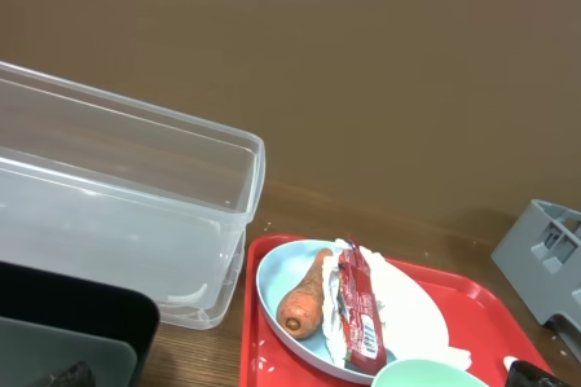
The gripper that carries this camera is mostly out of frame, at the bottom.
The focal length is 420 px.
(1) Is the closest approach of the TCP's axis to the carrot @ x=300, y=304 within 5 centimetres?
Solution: Nope.
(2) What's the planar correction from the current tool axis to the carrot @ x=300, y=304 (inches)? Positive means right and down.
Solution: [-0.1, 4.9]
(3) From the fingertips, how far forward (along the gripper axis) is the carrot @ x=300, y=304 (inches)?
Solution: 8.0
